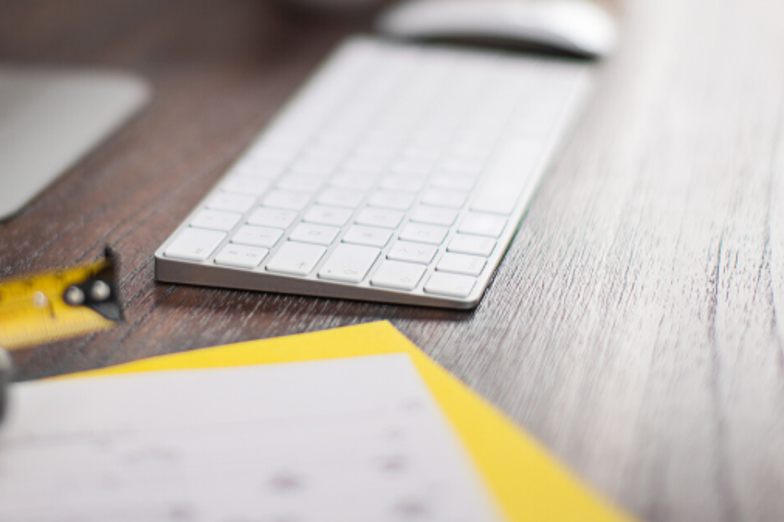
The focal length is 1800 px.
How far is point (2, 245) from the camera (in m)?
0.67
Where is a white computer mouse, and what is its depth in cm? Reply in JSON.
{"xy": [502, 16], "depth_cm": 83.8}
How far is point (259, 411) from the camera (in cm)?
57.6
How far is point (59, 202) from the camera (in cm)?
70.6
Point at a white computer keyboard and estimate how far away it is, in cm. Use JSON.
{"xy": [386, 177], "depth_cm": 69.9}
